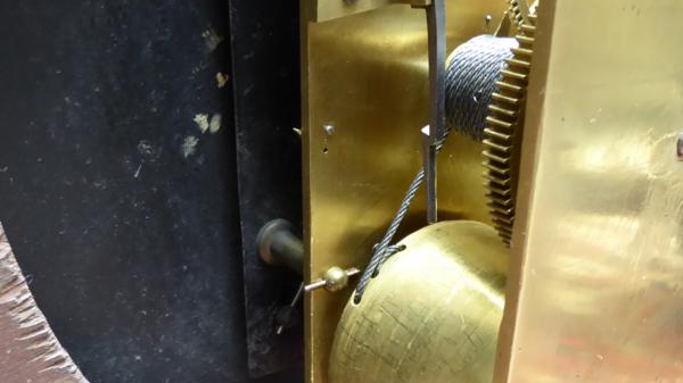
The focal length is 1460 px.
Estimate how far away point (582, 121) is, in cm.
24.8
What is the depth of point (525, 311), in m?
0.259
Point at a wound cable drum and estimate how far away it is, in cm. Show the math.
Location: (474, 82)
Opposite edges: (459, 132), (490, 34)
Apparent size = √((490 - 459)² + (132 - 34)²) = 103 px
True size ≈ 2.1 cm
Depth = focal length × true size / apparent size = 1460 × 2.1 / 103 = 29.8 cm
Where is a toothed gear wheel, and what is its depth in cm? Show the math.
Location: (507, 133)
Opposite edges: (502, 240), (532, 15)
Apparent size = √((532 - 502)² + (240 - 15)²) = 227 px
True size ≈ 4.3 cm
Depth = focal length × true size / apparent size = 1460 × 4.3 / 227 = 27.7 cm
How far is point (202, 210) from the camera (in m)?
0.313
